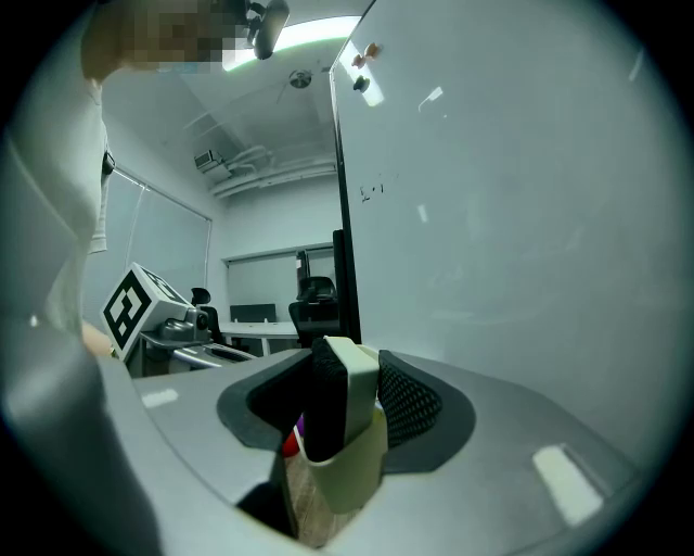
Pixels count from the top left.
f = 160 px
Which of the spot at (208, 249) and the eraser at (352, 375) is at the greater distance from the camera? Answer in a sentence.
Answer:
Of the spot at (208, 249) and the eraser at (352, 375), the one farther from the camera is the spot at (208, 249).
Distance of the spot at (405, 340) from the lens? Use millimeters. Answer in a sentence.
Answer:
The spot at (405, 340) is at a depth of 138 mm.
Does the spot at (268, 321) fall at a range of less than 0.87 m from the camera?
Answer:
no
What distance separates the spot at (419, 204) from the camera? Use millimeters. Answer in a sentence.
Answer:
Relative to the camera, the spot at (419, 204) sits at a depth of 121 mm.
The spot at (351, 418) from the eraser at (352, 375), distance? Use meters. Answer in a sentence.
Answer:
A straight line from the spot at (351, 418) to the eraser at (352, 375) would be 0.033 m long.
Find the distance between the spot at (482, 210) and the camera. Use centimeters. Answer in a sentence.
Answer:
From the lens, the spot at (482, 210) is about 7.7 cm away.
